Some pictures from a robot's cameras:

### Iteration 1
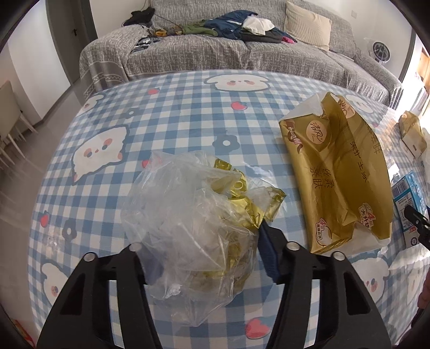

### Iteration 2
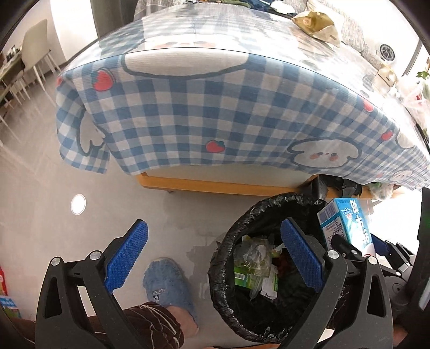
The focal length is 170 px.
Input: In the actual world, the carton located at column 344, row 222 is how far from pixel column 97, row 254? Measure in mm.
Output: 227
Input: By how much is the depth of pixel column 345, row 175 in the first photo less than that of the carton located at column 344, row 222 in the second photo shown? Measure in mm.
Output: 22
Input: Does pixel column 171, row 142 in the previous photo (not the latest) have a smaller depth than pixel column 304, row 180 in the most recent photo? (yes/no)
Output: Yes.
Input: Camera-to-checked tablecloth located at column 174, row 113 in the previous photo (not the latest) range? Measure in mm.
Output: 217
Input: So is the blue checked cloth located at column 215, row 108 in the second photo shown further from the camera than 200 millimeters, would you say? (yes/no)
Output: No.
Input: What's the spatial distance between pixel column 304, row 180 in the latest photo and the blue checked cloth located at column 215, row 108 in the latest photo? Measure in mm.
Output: 301
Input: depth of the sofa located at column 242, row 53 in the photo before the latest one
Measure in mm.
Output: 624
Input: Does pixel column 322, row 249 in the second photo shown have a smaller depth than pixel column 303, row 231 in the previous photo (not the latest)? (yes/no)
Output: Yes.
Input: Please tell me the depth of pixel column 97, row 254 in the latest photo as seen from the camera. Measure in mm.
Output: 62
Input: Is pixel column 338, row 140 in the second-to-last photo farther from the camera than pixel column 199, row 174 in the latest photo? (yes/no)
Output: No.
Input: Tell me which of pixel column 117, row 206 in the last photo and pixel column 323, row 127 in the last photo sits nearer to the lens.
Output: pixel column 323, row 127 in the last photo
